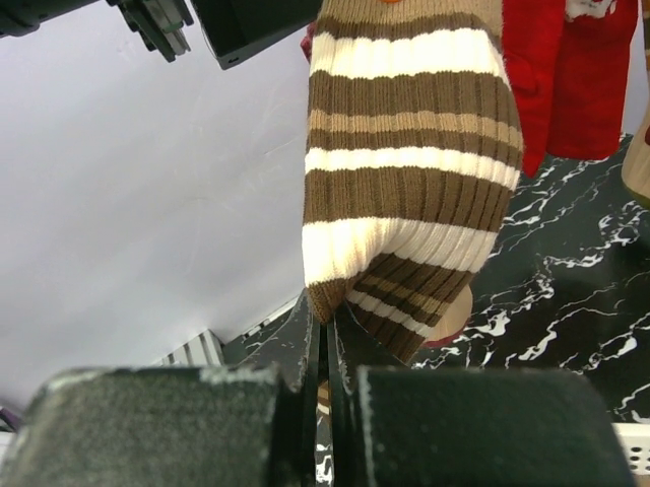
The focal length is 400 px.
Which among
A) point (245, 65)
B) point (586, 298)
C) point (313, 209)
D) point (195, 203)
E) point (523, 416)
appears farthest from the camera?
point (195, 203)

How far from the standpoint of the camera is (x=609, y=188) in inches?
22.66

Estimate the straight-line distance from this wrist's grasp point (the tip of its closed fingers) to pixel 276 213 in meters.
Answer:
0.489

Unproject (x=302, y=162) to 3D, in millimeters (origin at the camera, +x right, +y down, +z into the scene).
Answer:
(-41, -129, 605)

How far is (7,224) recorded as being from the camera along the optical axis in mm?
482

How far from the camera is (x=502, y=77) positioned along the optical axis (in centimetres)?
11.5

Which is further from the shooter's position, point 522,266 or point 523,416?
point 522,266

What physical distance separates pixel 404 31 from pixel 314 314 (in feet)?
0.280

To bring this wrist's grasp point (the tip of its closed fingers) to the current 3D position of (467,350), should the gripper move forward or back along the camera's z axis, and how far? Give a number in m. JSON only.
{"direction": "forward", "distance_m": 0.328}

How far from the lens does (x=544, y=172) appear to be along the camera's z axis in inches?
25.58

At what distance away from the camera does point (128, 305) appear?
59.6cm

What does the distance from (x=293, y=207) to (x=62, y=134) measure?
1.034ft

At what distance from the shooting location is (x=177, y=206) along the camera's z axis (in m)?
0.555

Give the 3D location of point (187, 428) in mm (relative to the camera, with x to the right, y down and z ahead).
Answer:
(-11, 14, 30)

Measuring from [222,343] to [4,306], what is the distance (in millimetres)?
308

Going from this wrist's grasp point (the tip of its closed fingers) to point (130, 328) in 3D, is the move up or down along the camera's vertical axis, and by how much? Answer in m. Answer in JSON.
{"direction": "down", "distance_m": 0.106}

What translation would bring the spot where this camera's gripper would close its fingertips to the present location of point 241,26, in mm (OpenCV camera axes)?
(-36, -115, 21)

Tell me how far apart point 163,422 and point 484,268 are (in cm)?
57.3

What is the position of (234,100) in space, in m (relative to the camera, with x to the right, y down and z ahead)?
(-0.125, -0.194, 0.523)

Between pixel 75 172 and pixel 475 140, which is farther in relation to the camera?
pixel 75 172

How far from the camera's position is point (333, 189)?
0.106 metres

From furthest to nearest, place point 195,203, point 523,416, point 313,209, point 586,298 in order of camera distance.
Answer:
point 195,203, point 586,298, point 313,209, point 523,416

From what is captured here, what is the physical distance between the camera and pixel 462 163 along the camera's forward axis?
0.109 m

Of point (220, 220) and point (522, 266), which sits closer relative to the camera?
point (522, 266)

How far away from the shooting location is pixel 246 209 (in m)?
0.601

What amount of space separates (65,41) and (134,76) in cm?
7.2

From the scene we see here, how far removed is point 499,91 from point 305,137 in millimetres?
496
